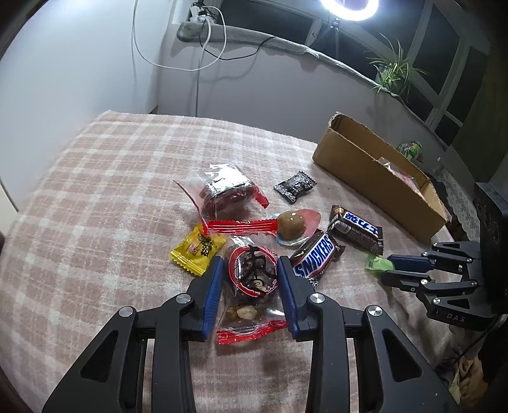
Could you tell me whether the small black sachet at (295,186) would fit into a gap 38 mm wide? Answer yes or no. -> yes
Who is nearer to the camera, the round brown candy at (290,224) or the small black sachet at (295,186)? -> The round brown candy is the nearer one.
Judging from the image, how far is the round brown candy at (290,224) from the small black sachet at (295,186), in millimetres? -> approx 64 mm
